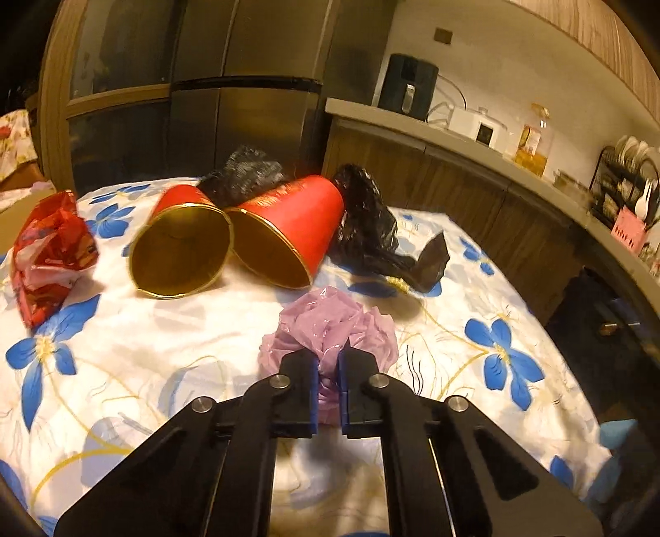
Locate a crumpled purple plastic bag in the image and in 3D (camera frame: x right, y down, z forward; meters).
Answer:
(330, 326), at (0.001, 0.025, 0.114)

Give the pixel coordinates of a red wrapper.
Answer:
(48, 252)

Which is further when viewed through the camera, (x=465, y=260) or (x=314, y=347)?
(x=465, y=260)

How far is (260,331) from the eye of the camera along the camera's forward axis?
0.154m

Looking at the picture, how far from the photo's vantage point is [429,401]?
0.238 ft

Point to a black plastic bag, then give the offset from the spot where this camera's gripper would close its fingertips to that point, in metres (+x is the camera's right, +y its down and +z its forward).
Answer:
[371,231], offset (0.039, -0.070, 0.095)

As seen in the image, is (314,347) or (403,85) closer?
(314,347)

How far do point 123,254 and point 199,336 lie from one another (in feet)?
0.401

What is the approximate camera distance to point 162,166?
3.190 ft

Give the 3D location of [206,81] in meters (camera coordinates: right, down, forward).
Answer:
(-0.452, -0.700, 0.674)

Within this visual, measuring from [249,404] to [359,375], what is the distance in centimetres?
3.9

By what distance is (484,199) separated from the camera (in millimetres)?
681

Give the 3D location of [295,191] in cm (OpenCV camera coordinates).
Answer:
(-2.5, -6.1, 19.0)

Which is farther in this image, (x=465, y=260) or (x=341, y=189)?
(x=465, y=260)

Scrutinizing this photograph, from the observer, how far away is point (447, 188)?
717 millimetres

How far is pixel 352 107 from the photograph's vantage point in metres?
0.681

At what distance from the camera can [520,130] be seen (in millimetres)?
861

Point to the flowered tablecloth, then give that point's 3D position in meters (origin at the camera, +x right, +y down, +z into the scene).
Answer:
(143, 352), at (-0.110, 0.049, 0.117)

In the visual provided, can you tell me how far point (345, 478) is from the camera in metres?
0.093

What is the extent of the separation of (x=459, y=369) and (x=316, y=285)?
0.128 meters

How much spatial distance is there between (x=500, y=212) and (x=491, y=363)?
0.711m
